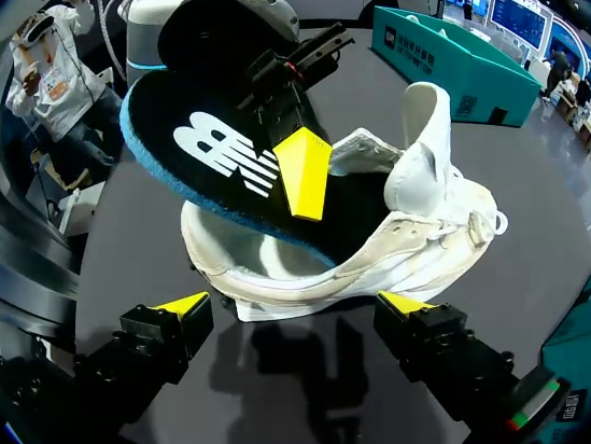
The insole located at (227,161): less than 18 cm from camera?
yes
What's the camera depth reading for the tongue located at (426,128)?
8.1 cm
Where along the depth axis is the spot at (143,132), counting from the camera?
5.2 cm
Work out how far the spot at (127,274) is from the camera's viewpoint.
21.8 cm
